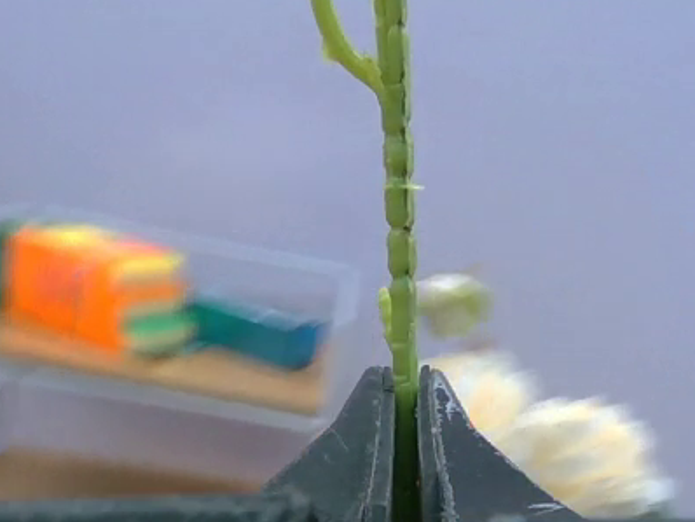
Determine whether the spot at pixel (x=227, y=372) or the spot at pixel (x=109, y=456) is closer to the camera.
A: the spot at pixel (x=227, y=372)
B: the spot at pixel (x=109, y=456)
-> A
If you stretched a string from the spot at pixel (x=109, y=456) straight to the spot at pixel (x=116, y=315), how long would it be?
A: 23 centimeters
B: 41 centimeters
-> A
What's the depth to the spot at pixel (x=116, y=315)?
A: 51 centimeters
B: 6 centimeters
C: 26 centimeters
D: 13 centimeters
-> A
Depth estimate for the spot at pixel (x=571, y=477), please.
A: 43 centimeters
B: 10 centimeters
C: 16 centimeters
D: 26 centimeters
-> D
